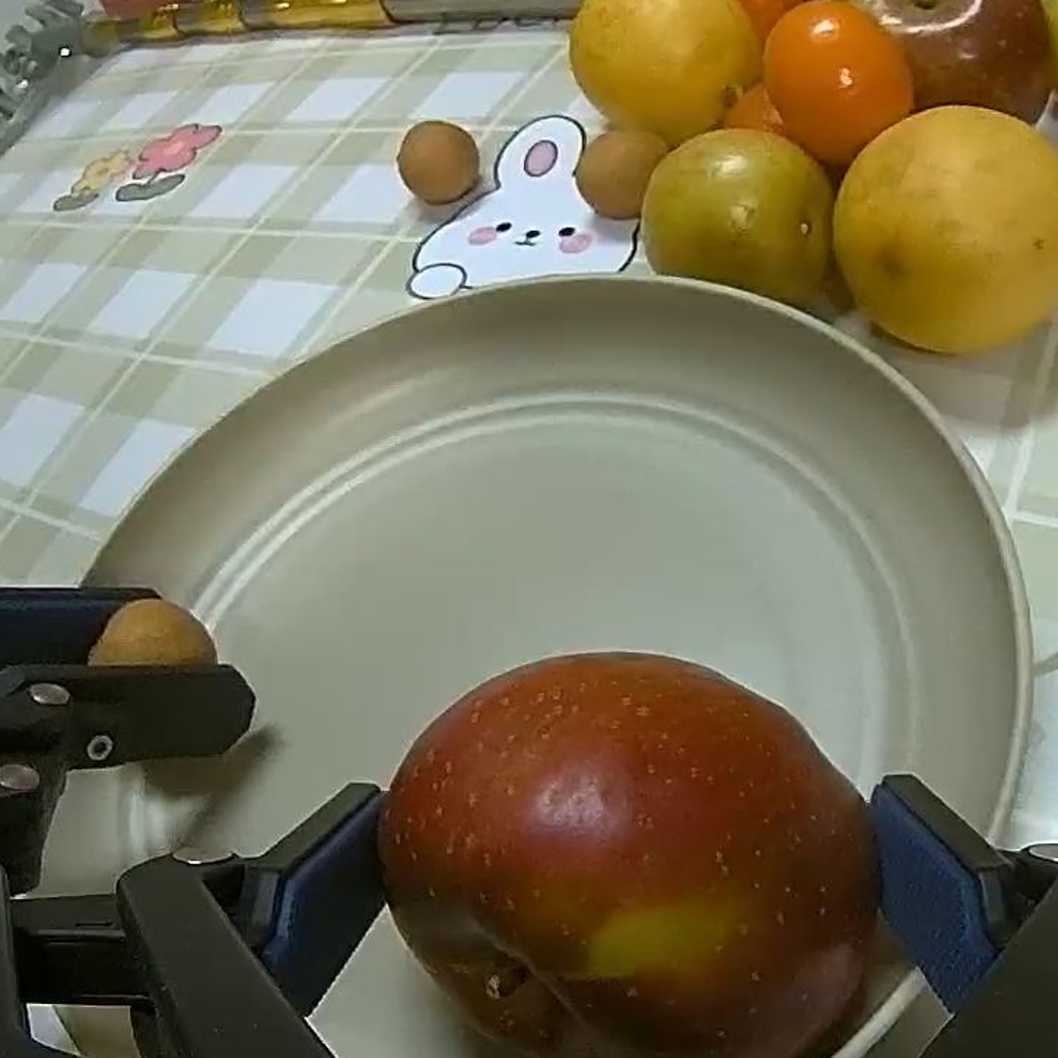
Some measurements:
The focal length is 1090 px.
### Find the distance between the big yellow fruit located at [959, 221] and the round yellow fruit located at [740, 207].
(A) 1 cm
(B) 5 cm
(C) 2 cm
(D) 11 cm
B

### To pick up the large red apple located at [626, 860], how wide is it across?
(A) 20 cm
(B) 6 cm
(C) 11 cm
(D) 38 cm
B

